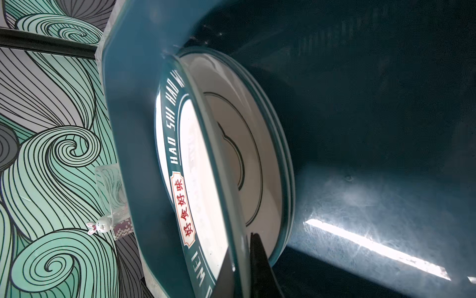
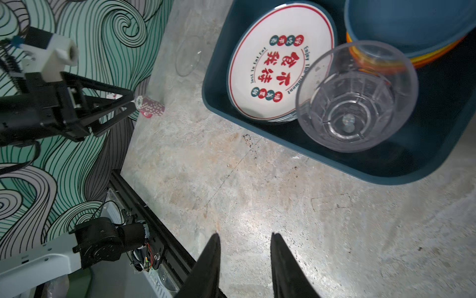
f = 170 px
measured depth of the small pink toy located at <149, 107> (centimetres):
48.6
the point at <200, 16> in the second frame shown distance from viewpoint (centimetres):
49.2
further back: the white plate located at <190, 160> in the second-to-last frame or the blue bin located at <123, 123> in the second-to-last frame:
blue bin
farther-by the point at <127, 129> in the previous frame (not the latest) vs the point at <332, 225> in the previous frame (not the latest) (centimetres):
9.4
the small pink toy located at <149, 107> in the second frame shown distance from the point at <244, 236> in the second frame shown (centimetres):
41.9
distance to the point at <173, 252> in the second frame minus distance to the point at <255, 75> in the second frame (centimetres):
9.5
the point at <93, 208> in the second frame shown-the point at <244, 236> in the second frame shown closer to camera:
point at <244, 236> in the second frame shown
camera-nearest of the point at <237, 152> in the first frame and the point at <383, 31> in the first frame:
point at <383, 31> in the first frame
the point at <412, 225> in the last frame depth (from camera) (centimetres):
20.7
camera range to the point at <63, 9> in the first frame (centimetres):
36.8
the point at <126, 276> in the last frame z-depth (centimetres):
50.6
